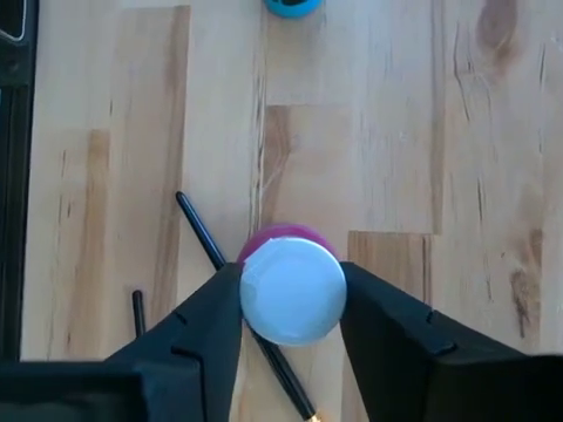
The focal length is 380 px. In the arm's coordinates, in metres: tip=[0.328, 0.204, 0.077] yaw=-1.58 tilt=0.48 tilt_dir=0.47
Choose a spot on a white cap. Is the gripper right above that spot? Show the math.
White cap: pixel (293, 286)
Where the gripper would land: (294, 274)
Gap right in the picture ≈ 0.002 m
Gap up in the picture ≈ -0.002 m
Picture right, in the arm's axes = (cos(yaw), sin(yaw)) = (cos(-1.58), sin(-1.58)) = (-0.009, -1.000)
Picture up, in the arm's axes = (-sin(yaw), cos(yaw)) = (1.000, -0.009)
Move = gap right × picture right + gap up × picture up = 0.002 × (-0.009, -1.000) + (-0.002) × (1.000, -0.009) = (-0.002, -0.002) m
New position = tip + move = (0.328, 0.204) + (-0.002, -0.002) = (0.326, 0.202) m
Length of the move = √((-0.002)² + (-0.002)²) = 0.003 m
Lined up (within 0.02 m)? 0.003 < 0.02, so yes
